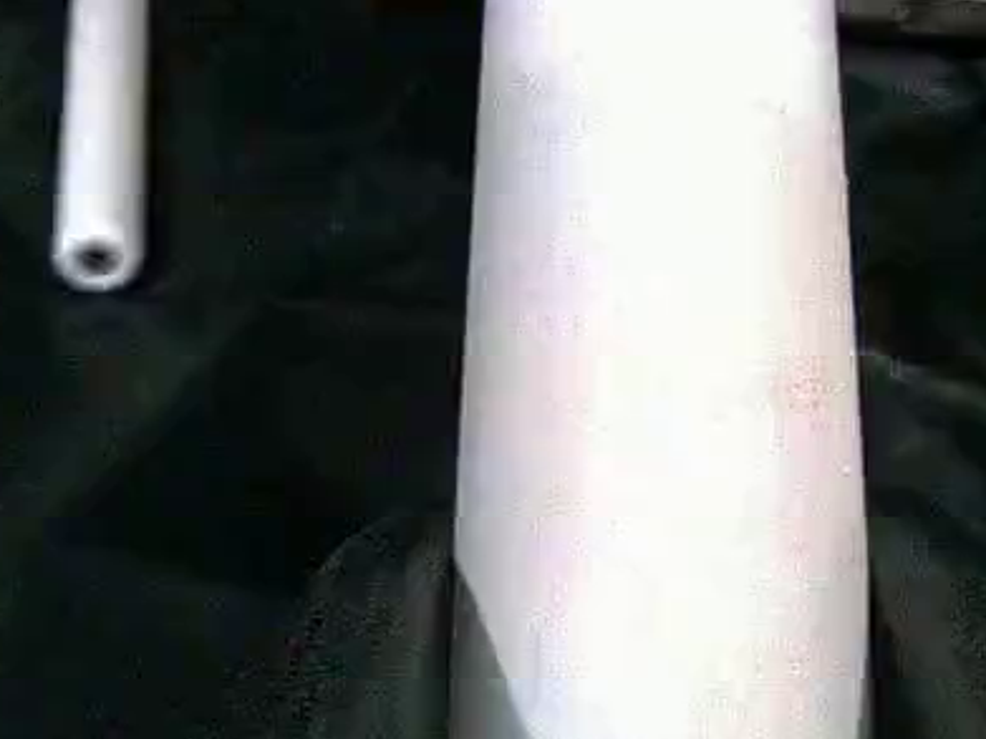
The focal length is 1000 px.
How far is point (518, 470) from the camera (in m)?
0.09
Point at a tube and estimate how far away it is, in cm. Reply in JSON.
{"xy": [659, 689], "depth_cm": 8.0}
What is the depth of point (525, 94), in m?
0.10
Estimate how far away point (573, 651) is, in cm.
8.2
